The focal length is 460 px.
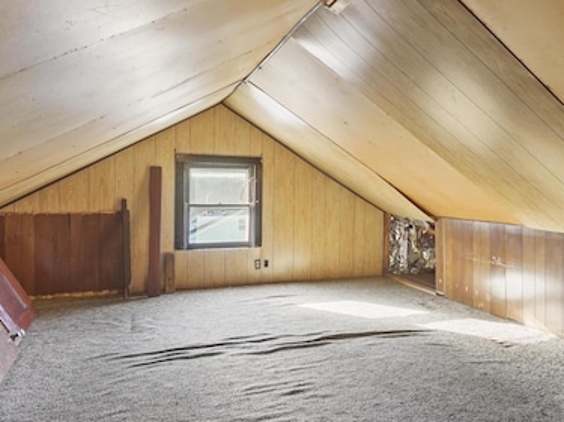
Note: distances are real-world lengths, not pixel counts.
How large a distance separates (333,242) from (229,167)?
5.07 feet

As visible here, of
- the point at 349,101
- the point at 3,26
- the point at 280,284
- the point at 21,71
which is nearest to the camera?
the point at 3,26

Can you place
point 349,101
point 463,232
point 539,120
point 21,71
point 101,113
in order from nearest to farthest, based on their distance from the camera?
1. point 21,71
2. point 539,120
3. point 101,113
4. point 349,101
5. point 463,232

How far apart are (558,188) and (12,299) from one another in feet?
13.4

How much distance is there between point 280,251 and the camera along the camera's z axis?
213 inches

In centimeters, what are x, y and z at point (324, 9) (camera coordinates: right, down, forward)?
(22, -103, 227)

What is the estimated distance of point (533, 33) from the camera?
5.23 feet

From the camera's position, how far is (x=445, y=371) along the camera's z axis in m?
2.58

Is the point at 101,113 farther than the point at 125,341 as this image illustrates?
No

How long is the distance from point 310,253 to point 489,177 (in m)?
2.84

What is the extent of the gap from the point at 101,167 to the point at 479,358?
3966 mm

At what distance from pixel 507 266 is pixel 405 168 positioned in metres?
1.20

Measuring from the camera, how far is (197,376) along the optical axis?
105 inches

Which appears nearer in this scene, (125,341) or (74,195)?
(125,341)

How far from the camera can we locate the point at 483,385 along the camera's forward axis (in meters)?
2.37

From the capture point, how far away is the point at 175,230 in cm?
508

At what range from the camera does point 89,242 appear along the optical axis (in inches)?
193

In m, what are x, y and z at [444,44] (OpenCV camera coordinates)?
(0.75, -0.77, 1.99)

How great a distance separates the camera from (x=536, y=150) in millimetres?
2301

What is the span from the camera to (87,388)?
256 centimetres

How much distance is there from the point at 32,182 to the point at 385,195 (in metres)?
3.33

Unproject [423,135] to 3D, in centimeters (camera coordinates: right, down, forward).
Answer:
(98, -52, 302)

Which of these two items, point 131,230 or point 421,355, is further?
point 131,230
